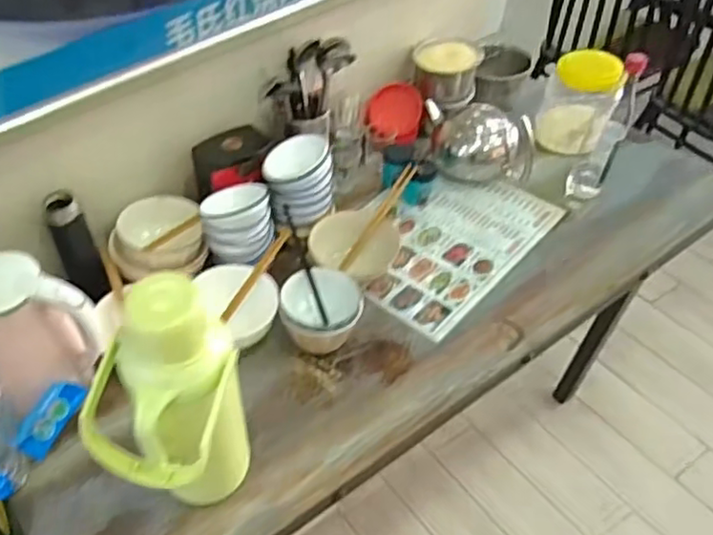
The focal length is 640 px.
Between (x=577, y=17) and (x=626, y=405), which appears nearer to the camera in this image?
(x=626, y=405)

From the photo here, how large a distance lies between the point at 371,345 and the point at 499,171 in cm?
49.7

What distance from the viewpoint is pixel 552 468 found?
191.5 centimetres

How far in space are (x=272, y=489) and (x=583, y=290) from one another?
64.5 cm

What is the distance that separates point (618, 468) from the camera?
6.036 feet

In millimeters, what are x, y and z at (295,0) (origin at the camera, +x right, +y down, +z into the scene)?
(-108, -434, 1085)

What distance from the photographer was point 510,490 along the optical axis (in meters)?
1.760

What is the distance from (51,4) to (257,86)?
400 mm

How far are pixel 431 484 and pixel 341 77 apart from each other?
1.079m

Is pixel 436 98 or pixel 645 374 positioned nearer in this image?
pixel 436 98

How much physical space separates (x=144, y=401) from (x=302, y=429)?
36.7 cm

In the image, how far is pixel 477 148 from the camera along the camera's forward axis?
1338mm

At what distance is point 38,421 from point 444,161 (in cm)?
90.8

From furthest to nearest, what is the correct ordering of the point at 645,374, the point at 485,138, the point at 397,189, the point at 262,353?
the point at 645,374, the point at 485,138, the point at 397,189, the point at 262,353

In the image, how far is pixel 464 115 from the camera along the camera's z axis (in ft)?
4.449

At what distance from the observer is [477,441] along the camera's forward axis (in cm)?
182.7

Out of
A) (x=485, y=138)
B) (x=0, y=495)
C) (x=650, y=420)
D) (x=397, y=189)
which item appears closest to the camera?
(x=0, y=495)

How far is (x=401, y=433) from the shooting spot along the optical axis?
972 mm

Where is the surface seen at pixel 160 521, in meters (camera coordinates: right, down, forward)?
(-0.271, 0.353, 0.824)

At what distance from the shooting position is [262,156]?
3.658 ft

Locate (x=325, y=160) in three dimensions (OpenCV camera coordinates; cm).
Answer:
(-5.8, -17.8, 110.1)

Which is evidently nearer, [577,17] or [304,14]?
[304,14]

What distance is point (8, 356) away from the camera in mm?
799
